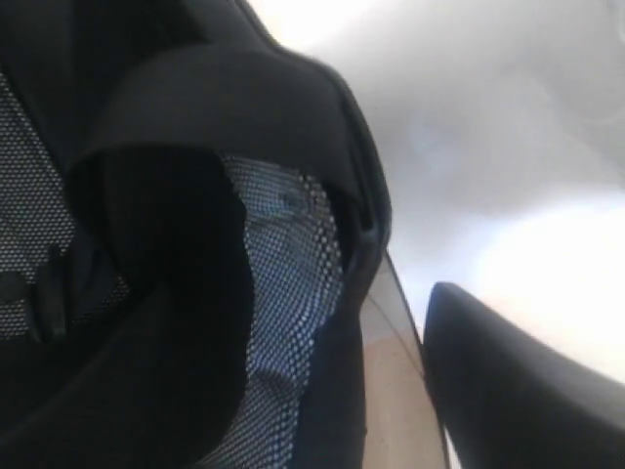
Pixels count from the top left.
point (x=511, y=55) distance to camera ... 23 centimeters
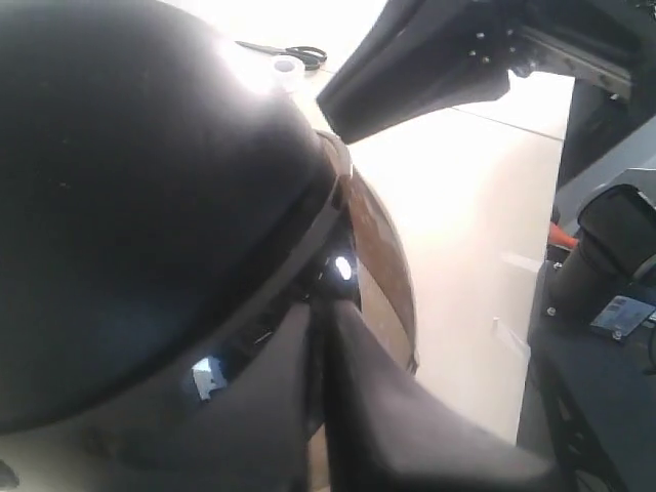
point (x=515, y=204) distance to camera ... 74 centimeters
